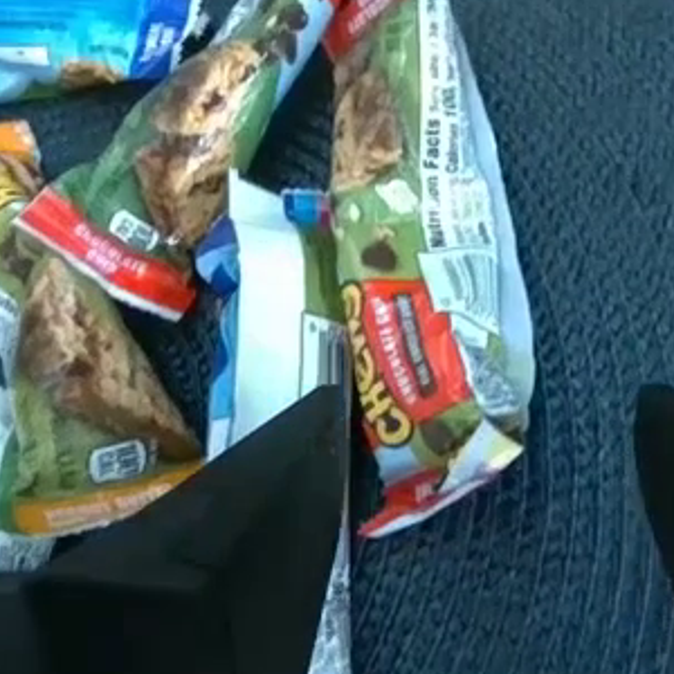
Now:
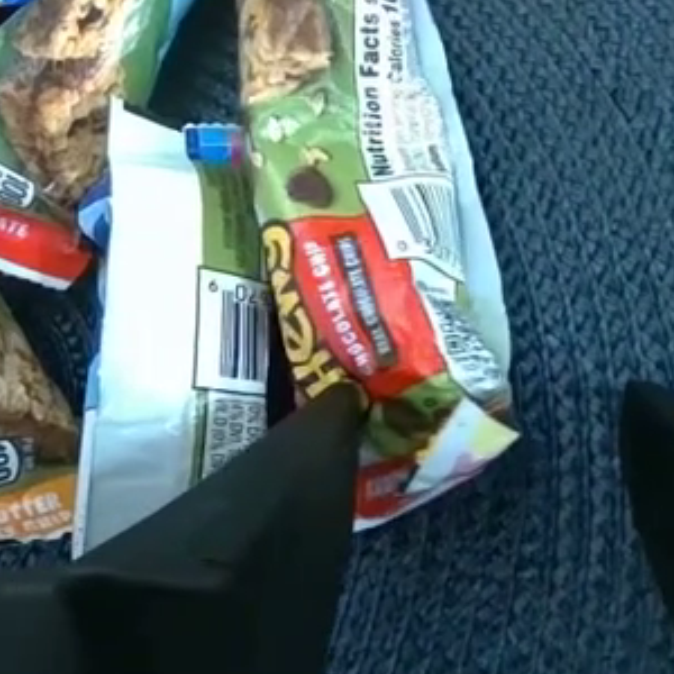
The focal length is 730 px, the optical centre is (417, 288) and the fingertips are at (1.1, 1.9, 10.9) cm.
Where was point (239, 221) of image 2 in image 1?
[330, 275]
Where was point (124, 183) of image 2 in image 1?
[247, 241]
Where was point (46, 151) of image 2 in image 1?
[170, 208]
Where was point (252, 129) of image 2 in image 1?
[337, 211]
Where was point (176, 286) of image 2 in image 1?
[286, 326]
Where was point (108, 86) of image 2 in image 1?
[222, 157]
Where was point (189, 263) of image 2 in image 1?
[296, 308]
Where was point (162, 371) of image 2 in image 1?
[275, 393]
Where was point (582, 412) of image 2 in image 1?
[599, 441]
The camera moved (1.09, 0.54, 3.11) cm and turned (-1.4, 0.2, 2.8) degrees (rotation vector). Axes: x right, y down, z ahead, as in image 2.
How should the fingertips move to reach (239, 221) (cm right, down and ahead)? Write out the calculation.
Match in image 1: (330, 275)
Lens distortion: small
Without the rotation = (330, 275) rotated by (1.4, -0.2, -2.8) degrees = (326, 261)
Parallax in x = 326 - 239 = 87 px
Pixels from centre = 326 - 417 = -91 px
Depth = (focal length · move right - pixels from centre · move ahead) / parallax = (730 · 1.09 - (-91) · 3.11) / 87 = (795.7 - (-283.01)) / 87 = 1078.71 / 87 = 12.4 cm
Right of the camera = (x - centre x) · depth / focal length = (239 - 417) · 12.4 / 730 = -3.0 cm
Down from the camera = (y - centre y) · depth / focal length = (221 - 288) · 12.4 / 730 = -1.1 cm
From the fingertips = (right, down, depth) - fingertips = (-3.0, -1.1, 12.4) - (1.1, 1.9, 10.9) = (-4.1, -3.0, 1.5) cm
Between the fingers? no
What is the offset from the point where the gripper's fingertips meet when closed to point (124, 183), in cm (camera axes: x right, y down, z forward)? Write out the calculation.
Match in image 1: (247, 241)
Lens distortion: small
Without the rotation = (247, 241) rotated by (1.4, -0.2, -2.8) degrees = (241, 231)
Parallax in x = 241 - 124 = 117 px
Pixels from centre = 241 - 417 = -176 px
Depth = (focal length · move right - pixels from centre · move ahead) / parallax = (730 · 1.09 - (-176) · 3.11) / 117 = (795.7 - (-547.36)) / 117 = 1343.06 / 117 = 11.5 cm
Right of the camera = (x - centre x) · depth / focal length = (124 - 417) · 11.5 / 730 = -4.6 cm
Down from the camera = (y - centre y) · depth / focal length = (183 - 288) · 11.5 / 730 = -1.7 cm
From the fingertips = (right, down, depth) - fingertips = (-4.6, -1.7, 11.5) - (1.1, 1.9, 10.9) = (-5.7, -3.6, 0.6) cm
Between the fingers? no
